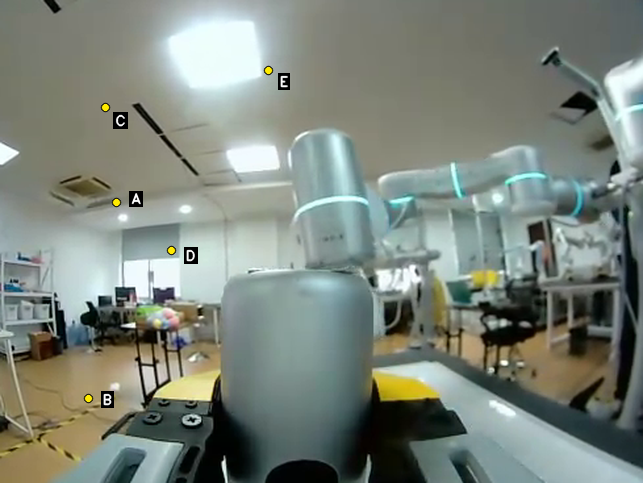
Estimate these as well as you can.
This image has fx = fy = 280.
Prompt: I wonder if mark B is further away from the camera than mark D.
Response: no

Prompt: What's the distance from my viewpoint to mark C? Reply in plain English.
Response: Somewhere near 1.69 metres.

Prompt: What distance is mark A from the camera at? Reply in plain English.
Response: Approximately 3.72 metres.

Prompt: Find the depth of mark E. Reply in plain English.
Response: 1.87 metres from the camera.

